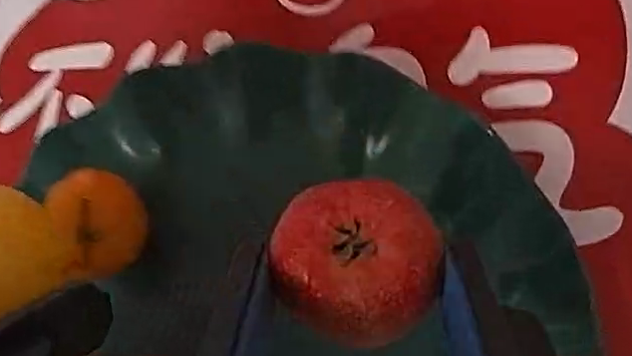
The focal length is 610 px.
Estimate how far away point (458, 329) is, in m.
0.100
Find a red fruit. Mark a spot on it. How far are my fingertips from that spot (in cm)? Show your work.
Where the fingertips would meet: at (361, 268), depth ≈ 12.9 cm
Red fruit: at (356, 253), depth ≈ 11.0 cm
Forward = object depth - fingertip depth = 11.0 - 12.9 = -1.9 cm
Right of the fingertips ≈ -0.1 cm
Down from the fingertips ≈ -0.8 cm
Straight-line distance = √(forward² + right² + down²) = √((-1.9)² + (-0.1)² + (-0.8)²) = 2.1 cm
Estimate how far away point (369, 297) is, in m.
0.107
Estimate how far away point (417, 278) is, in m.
0.111
